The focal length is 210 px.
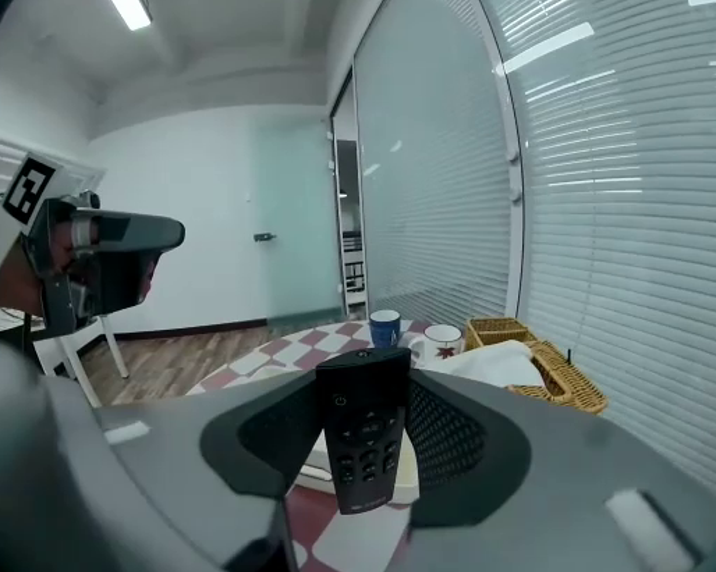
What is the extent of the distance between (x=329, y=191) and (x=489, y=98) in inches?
80.75

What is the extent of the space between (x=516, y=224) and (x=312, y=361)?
59.6 cm

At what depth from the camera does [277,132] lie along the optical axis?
1.89 meters

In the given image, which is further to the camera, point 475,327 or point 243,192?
point 243,192

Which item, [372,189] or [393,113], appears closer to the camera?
[393,113]

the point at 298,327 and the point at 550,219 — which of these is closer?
the point at 550,219

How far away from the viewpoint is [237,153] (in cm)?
183.6

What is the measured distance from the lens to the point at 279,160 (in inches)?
78.04

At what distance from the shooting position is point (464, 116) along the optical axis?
0.47m

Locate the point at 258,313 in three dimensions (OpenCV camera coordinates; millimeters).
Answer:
(-1164, 337, 2339)

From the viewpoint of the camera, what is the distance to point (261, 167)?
195.0 cm

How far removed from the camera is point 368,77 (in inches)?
37.69

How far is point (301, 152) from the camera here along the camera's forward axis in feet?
6.63

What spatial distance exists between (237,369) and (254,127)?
8.200ft

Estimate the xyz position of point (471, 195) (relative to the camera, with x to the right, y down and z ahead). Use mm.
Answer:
(337, -265, 537)

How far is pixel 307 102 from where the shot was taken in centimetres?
188.0

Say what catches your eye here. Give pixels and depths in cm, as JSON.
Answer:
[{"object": "black remote control", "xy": [362, 430], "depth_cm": 9.6}]

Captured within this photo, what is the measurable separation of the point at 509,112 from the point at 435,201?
15.21 inches
